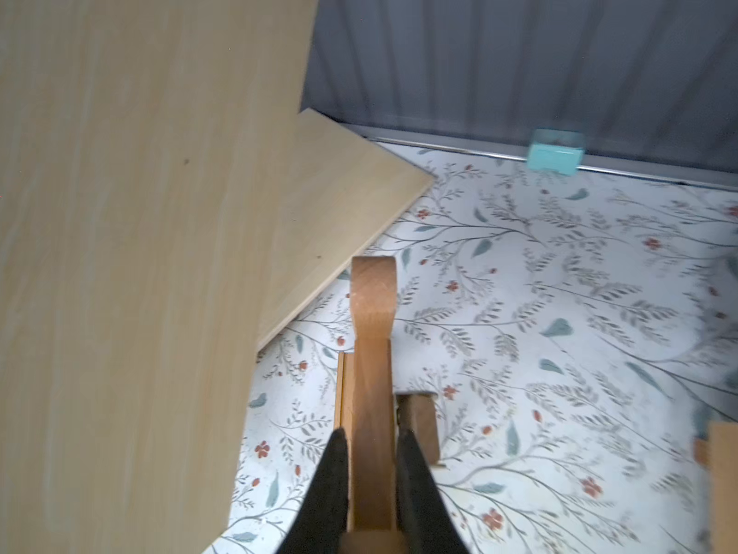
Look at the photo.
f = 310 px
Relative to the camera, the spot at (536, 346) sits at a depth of 32.3 cm.
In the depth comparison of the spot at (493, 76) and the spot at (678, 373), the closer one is the spot at (678, 373).
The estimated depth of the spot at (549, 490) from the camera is 27.8 cm.
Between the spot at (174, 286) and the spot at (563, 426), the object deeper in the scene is the spot at (563, 426).
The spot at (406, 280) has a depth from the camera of 39.0 cm.
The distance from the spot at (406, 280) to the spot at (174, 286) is 26.3 cm.
